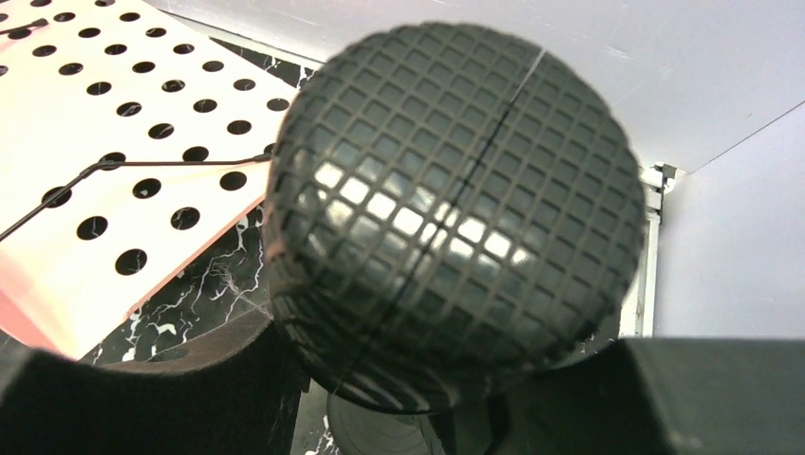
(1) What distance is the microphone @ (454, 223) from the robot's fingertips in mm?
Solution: 90
